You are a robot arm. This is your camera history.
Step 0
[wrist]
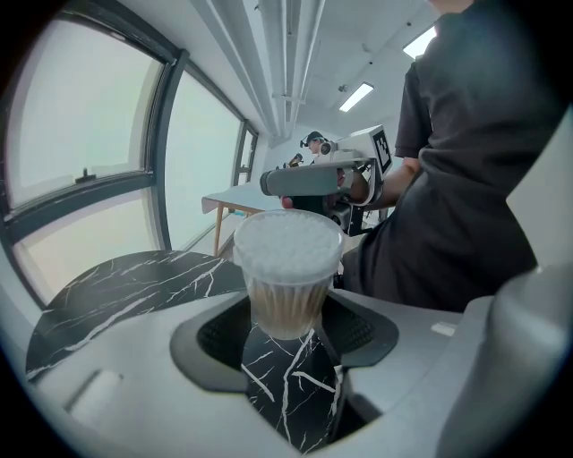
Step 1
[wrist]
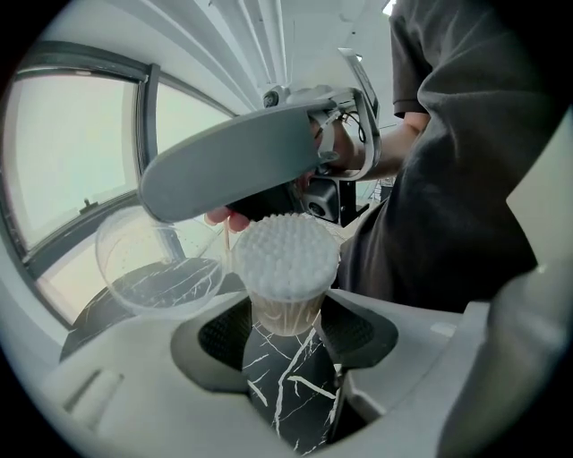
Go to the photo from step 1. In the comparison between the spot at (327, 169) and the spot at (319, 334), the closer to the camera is the spot at (327, 169).
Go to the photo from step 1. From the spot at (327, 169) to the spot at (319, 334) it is 0.34 metres.
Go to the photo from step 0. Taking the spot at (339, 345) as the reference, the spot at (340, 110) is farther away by 2.78 metres.
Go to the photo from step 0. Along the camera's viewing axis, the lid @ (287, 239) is 0.08 metres out.
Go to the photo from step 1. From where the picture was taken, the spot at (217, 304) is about 0.06 metres away.
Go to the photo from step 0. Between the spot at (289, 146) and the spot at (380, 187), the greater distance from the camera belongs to the spot at (289, 146).
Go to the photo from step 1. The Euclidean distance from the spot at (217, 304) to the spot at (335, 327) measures 0.07 metres.
